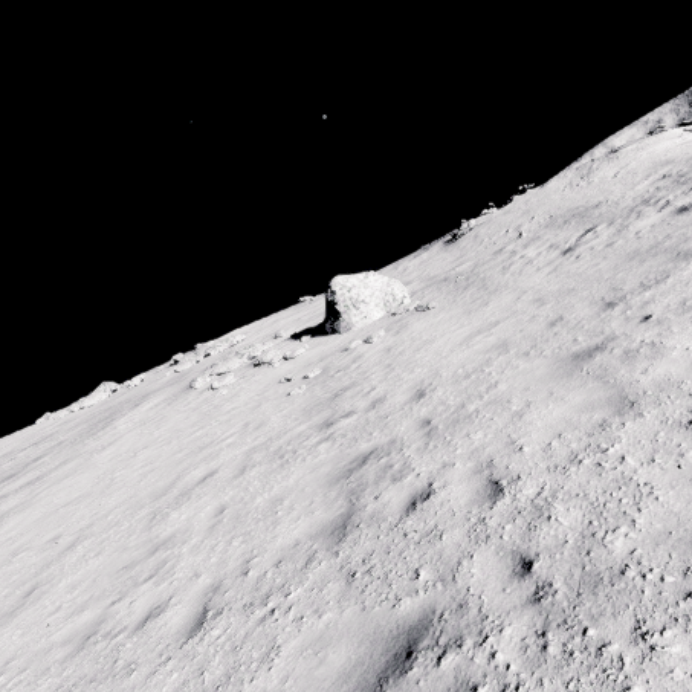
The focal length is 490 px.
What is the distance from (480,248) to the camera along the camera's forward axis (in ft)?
84.7

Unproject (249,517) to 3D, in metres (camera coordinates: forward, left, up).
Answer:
(8.47, 1.70, -2.94)

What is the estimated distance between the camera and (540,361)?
9249mm

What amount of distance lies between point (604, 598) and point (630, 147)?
1314 inches

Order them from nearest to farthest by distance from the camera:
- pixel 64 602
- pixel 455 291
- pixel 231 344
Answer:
pixel 64 602 → pixel 455 291 → pixel 231 344

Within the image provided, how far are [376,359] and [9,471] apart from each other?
54.0ft

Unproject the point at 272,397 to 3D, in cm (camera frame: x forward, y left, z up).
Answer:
(1474, 228, -156)

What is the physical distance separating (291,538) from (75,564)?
5.38 metres

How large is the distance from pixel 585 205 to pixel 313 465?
20681 mm

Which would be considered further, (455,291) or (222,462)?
(455,291)

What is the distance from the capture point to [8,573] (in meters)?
10.6

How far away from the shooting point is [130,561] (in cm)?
883

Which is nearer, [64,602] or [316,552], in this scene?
[316,552]

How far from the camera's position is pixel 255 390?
53.3ft

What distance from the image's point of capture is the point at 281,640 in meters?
5.43

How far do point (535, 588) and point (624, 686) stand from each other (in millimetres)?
1099

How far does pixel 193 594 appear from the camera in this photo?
23.1 ft

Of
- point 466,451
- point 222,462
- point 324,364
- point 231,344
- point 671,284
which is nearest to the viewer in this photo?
point 466,451

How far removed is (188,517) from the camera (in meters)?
9.56

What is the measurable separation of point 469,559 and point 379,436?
411 cm

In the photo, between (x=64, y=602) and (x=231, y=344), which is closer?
(x=64, y=602)

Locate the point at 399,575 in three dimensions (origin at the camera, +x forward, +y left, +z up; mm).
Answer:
(5572, -555, -2506)

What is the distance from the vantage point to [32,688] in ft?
21.6
